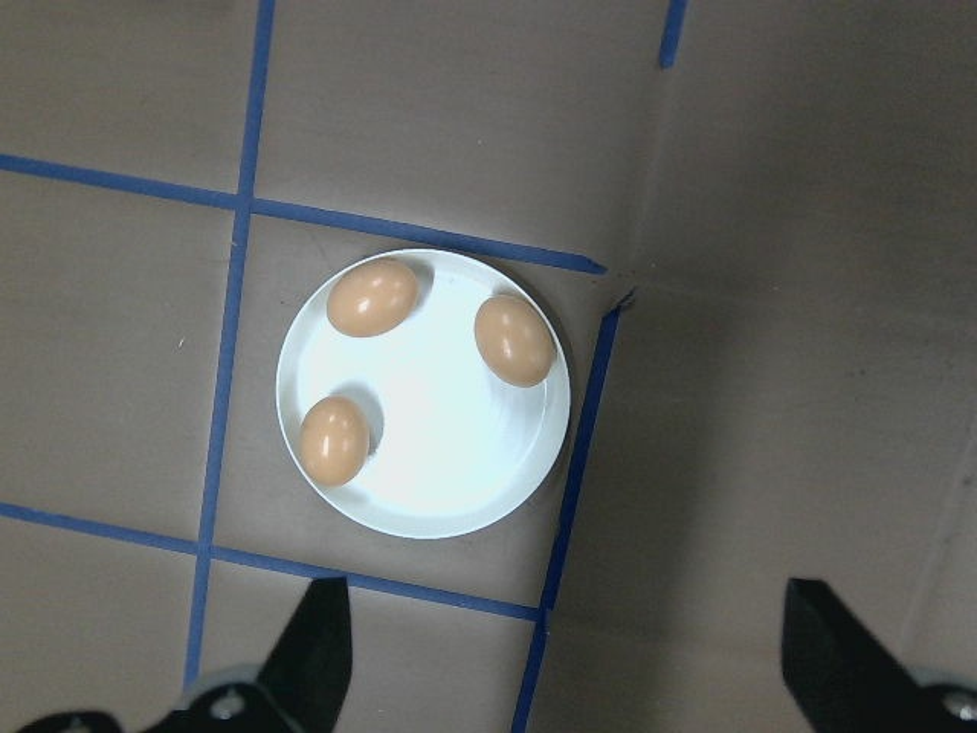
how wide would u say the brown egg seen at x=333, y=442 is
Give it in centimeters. 4.2
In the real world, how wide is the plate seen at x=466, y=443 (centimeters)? 18.9
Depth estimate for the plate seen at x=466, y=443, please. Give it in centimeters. 46.1
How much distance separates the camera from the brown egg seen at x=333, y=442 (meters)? 0.432
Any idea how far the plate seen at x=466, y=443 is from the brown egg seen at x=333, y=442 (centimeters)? 8.5
